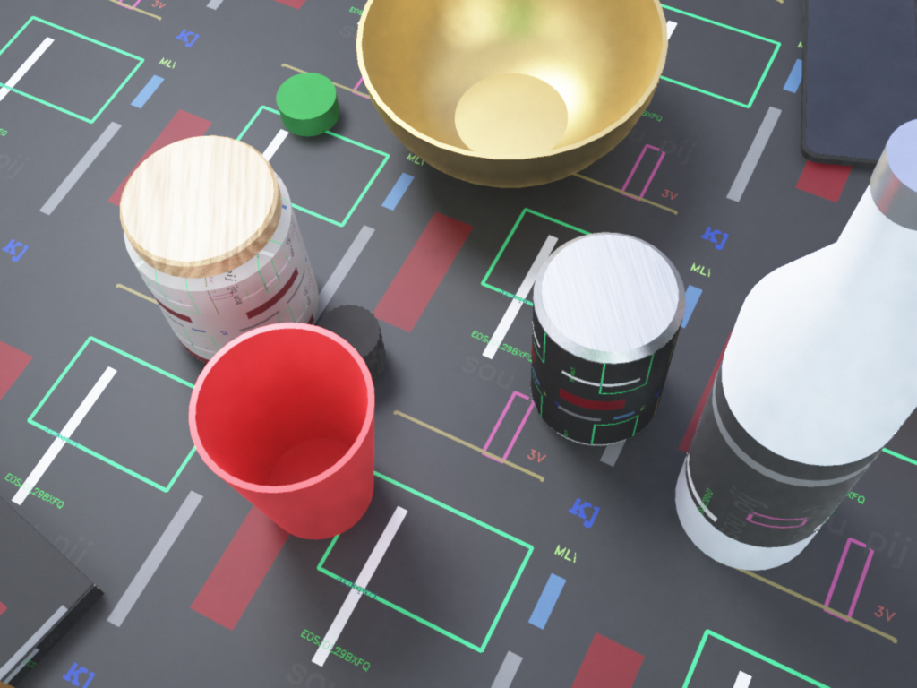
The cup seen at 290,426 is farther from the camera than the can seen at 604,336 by 81 millimeters.
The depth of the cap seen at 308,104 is 706 millimeters.
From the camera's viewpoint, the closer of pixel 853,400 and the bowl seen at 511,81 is pixel 853,400.
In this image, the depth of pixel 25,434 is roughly 623 millimeters.
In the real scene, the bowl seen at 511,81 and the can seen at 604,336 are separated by 277 millimeters, point to point.
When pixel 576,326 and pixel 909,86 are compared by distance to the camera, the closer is pixel 576,326.
